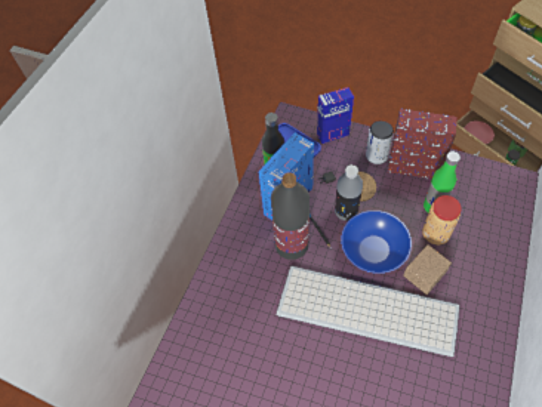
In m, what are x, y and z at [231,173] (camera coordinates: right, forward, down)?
(-0.147, 2.105, -0.114)

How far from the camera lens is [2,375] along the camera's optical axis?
44.76 inches

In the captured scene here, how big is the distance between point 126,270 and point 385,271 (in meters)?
0.697

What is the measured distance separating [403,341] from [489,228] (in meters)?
0.414

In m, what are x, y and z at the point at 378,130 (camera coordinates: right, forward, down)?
(0.294, 1.445, -0.200)

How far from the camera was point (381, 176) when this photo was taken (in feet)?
4.961

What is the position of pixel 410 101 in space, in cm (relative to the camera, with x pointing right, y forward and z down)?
(75.1, 280.7, -55.1)

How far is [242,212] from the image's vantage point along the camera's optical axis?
147.5 centimetres

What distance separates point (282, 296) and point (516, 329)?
58.3 cm

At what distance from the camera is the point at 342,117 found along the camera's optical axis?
1514mm

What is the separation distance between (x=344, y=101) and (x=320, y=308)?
56.4 centimetres

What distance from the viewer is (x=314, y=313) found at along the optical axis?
129.5 cm

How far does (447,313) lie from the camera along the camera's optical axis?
1.275 m

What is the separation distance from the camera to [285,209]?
3.902 feet

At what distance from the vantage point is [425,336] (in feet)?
4.090

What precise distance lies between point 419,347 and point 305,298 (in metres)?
0.297

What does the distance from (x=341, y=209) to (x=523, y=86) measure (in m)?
1.577

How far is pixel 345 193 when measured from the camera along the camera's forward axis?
4.369 feet
